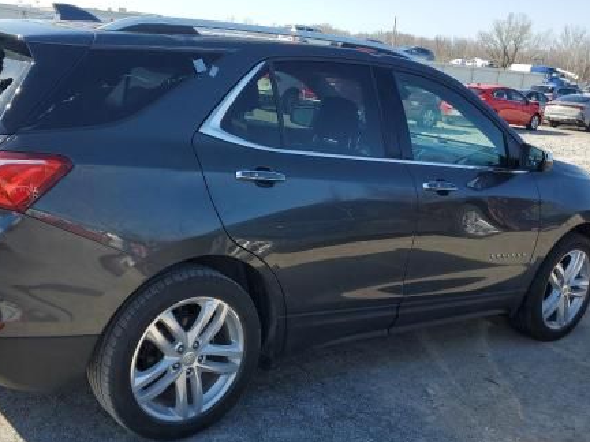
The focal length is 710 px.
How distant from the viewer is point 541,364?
4.75 metres

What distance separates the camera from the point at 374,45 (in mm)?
4196

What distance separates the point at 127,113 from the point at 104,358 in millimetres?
1047

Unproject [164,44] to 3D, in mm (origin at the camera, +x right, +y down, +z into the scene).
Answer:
(-590, -800, 3183)

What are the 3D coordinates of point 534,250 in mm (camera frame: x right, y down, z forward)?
(1587, 196, 4823)

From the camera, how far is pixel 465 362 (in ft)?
15.1

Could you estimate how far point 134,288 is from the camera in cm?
294

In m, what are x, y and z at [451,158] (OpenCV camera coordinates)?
(0.93, -0.37, 4.29)

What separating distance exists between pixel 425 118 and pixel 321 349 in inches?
58.1

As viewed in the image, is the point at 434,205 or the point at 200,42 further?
the point at 434,205

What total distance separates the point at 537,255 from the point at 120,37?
3.16m

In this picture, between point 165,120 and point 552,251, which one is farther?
point 552,251

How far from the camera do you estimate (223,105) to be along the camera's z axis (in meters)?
3.25

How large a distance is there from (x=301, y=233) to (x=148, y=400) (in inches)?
41.7

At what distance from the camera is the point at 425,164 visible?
4.07 metres

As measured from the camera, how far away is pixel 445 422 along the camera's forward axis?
3.77 meters

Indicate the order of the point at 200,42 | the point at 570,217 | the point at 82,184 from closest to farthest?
the point at 82,184, the point at 200,42, the point at 570,217

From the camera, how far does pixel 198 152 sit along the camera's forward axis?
3.10 metres

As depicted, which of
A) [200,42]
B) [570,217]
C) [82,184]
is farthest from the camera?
[570,217]

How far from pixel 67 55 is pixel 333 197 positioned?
1.43 m

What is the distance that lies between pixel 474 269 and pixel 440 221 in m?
0.53

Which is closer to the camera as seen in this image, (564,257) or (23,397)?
(23,397)

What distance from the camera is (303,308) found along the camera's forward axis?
3621 millimetres
